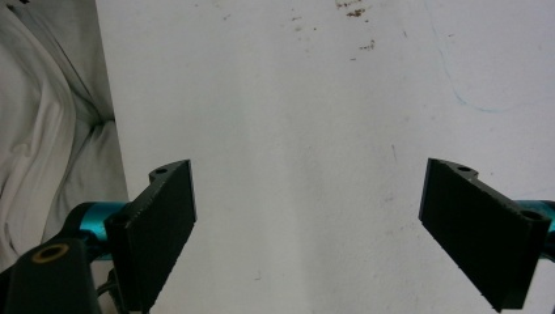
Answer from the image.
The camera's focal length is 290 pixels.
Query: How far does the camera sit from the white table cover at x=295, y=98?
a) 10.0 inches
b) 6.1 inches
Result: a
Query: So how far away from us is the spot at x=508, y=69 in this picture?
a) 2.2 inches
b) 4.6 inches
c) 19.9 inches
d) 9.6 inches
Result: d
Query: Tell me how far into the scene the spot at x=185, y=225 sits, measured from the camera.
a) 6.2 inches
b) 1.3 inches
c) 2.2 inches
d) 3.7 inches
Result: d
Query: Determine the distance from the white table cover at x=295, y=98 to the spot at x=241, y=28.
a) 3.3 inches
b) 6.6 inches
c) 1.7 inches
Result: a
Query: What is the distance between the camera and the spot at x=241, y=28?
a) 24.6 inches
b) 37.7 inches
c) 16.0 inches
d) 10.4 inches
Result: d
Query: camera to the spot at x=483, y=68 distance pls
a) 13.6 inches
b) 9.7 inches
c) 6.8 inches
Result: b
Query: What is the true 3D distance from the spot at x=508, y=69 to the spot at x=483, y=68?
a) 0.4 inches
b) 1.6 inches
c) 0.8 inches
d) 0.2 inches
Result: c
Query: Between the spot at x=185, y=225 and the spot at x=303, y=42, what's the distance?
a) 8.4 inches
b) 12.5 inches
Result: a
